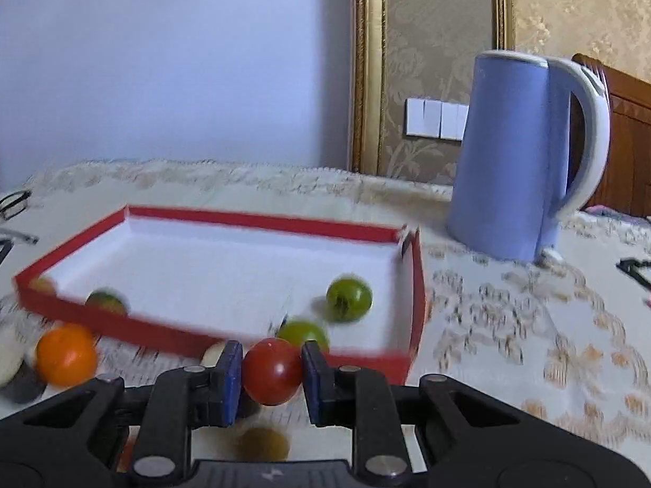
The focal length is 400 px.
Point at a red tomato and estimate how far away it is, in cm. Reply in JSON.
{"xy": [270, 370], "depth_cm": 12.4}
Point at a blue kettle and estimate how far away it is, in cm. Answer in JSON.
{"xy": [511, 198], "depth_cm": 36.6}
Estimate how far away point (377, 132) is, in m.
0.882
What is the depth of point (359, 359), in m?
0.211
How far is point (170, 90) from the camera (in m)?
1.000
